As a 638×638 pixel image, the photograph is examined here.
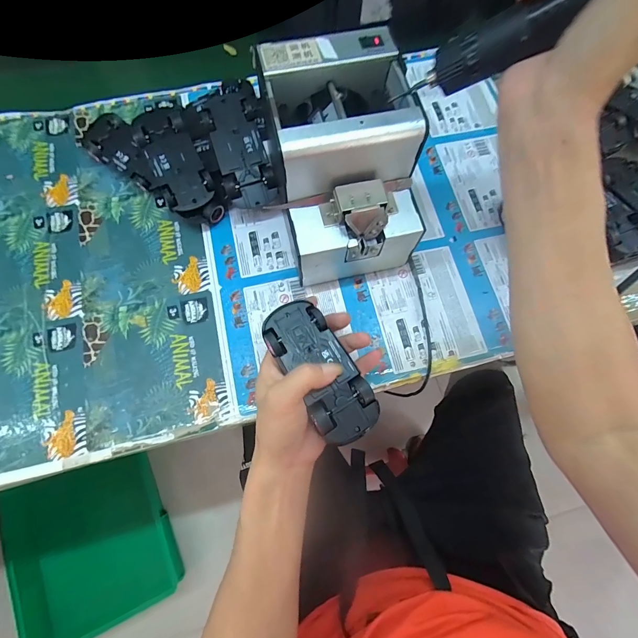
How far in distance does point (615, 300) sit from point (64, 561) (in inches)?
51.53

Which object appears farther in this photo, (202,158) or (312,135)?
(202,158)

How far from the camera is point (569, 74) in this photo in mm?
206

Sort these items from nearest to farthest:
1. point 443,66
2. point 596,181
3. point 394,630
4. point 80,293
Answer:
point 596,181 < point 443,66 < point 394,630 < point 80,293

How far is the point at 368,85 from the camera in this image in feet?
1.054

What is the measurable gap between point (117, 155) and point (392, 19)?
1.427 ft

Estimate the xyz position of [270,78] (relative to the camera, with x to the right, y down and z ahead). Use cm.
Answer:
(-4.2, -20.7, 29.0)

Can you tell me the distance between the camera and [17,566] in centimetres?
85.5

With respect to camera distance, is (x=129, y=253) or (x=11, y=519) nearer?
(x=129, y=253)

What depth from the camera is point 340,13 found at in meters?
0.457

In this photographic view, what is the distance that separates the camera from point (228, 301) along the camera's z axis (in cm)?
37.8

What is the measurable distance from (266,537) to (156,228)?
35.1 cm

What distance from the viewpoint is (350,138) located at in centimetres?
27.1

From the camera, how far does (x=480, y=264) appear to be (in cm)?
40.2

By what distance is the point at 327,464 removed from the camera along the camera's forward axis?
21.68 inches

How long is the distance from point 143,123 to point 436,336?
409 mm

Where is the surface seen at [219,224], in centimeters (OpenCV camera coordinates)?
(-12.0, -11.4, 40.6)

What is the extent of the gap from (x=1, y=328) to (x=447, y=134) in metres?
0.585

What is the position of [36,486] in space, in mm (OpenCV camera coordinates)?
(-730, 434, 871)

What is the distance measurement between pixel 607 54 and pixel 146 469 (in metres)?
1.164

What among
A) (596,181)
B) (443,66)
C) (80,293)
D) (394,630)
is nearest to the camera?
(596,181)

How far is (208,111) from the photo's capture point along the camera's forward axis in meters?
0.379

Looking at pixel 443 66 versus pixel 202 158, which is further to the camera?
pixel 202 158
